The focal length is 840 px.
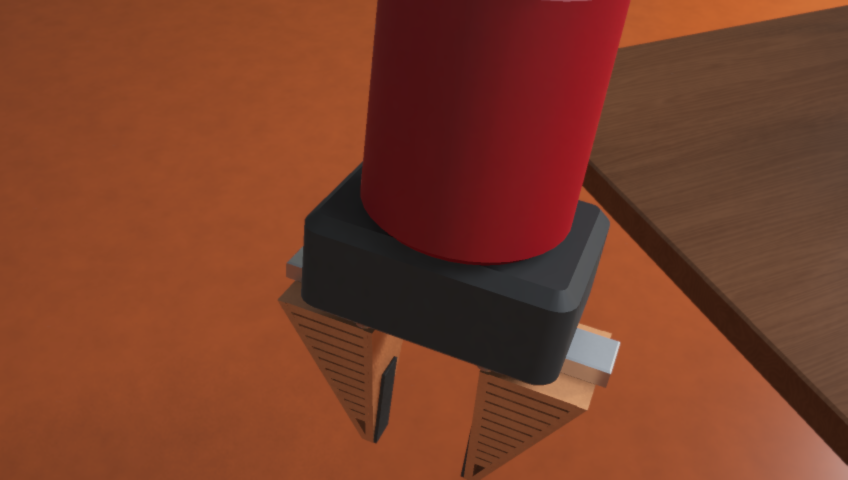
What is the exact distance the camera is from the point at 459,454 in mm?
1321

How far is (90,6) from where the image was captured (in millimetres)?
2513

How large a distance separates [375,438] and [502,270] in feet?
0.311

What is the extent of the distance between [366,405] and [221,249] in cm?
148.3

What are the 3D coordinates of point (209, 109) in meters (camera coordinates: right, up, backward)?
(-0.536, 0.326, -2.086)

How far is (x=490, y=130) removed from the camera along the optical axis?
0.563 feet

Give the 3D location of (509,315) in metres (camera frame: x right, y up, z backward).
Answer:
(0.020, -0.018, -0.194)

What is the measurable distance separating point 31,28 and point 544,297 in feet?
8.401

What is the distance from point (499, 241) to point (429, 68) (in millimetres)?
43

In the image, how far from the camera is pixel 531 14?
158mm

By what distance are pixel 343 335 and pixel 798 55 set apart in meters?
0.717

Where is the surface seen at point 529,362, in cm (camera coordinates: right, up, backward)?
(2.5, -2.9, -19.9)

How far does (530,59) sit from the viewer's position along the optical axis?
163 mm

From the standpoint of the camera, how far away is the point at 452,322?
0.661 feet

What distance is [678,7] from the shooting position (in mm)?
2630

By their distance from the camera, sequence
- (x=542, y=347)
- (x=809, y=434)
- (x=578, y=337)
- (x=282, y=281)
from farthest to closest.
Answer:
(x=282, y=281) → (x=809, y=434) → (x=578, y=337) → (x=542, y=347)

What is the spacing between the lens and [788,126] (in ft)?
2.304

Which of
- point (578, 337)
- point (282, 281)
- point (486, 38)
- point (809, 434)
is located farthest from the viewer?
point (282, 281)

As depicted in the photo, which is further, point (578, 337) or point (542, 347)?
point (578, 337)

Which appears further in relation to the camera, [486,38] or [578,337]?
[578,337]

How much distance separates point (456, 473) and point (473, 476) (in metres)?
1.080

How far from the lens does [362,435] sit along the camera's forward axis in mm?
264

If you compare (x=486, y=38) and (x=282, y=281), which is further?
(x=282, y=281)
